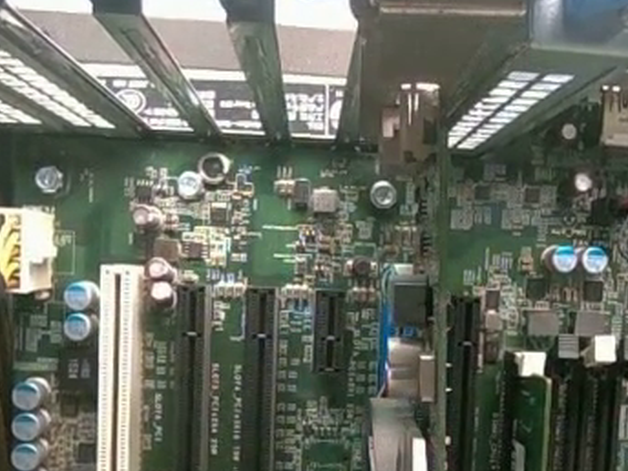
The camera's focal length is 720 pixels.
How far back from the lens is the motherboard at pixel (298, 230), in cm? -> approximately 22.3 cm
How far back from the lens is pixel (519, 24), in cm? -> approximately 11.0 cm
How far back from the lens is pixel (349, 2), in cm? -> approximately 11.5 cm
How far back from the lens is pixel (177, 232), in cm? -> approximately 22.3 cm
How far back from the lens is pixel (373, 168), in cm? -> approximately 22.4 cm
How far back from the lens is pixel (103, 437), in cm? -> approximately 20.9 cm
